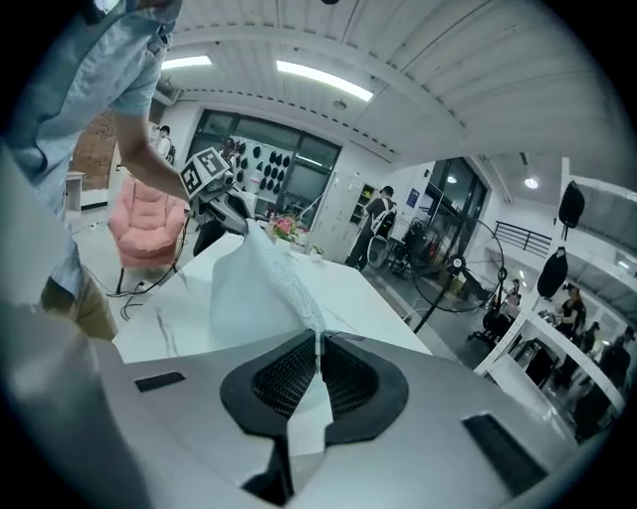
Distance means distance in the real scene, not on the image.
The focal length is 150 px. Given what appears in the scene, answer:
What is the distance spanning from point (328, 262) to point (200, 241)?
34.98 inches

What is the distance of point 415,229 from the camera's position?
350.9 centimetres

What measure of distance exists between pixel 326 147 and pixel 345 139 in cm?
50.7

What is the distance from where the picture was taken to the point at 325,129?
2601 mm

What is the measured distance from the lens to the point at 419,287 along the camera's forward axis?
1144mm

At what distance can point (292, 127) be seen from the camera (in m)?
2.785

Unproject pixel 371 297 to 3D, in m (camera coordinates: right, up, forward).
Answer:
(0.208, -0.159, 0.571)

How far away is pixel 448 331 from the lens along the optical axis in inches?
58.09

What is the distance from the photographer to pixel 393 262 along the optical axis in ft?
12.060

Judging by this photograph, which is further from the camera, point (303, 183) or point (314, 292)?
point (303, 183)

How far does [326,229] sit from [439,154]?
2455mm

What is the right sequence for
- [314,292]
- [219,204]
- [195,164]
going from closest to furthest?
[195,164] → [219,204] → [314,292]

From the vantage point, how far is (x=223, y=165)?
0.259m

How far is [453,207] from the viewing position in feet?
12.191

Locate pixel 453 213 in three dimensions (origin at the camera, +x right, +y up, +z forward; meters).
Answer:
(4.254, 1.423, 3.755)

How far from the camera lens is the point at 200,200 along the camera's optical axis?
0.787 feet

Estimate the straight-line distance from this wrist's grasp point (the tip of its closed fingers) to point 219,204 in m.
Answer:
0.301

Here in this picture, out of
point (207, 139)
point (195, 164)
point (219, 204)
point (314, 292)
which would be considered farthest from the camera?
point (207, 139)

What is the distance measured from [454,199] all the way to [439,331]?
4.518 m

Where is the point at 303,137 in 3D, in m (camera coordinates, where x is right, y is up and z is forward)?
(-0.370, 2.747, 2.895)

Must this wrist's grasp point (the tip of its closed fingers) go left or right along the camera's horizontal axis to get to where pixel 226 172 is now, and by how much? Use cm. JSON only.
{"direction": "left", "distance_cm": 19.1}

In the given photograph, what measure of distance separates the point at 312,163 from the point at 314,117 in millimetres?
1002

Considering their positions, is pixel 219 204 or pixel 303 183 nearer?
pixel 219 204

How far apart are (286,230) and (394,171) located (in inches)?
143.53

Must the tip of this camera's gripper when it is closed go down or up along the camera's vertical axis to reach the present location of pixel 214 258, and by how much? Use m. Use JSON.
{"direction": "up", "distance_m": 0.050}

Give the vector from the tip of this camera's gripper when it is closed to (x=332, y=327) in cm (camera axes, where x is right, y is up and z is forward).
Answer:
(4.0, -11.4, 23.5)
